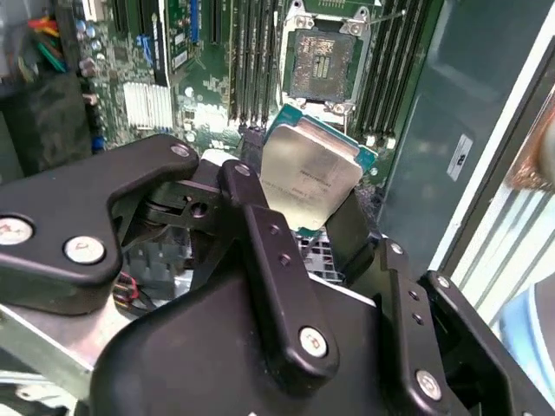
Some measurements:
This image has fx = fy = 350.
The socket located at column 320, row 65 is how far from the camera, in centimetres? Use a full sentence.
The range from the camera to the socket located at column 320, row 65 is 31.0 centimetres.
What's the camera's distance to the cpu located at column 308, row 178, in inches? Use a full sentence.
The cpu located at column 308, row 178 sits 5.6 inches from the camera.
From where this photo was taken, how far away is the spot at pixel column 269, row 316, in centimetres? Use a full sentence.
The estimated depth of the spot at pixel column 269, row 316 from the camera is 6.5 centimetres.
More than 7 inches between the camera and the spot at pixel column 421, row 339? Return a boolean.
false
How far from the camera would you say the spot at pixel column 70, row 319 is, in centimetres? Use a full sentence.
Along the camera's viewing axis, the spot at pixel column 70, row 319 is 6.0 centimetres out.
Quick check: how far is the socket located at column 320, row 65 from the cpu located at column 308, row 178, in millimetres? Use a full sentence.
A straight line from the socket located at column 320, row 65 to the cpu located at column 308, row 178 would be 206 millimetres long.
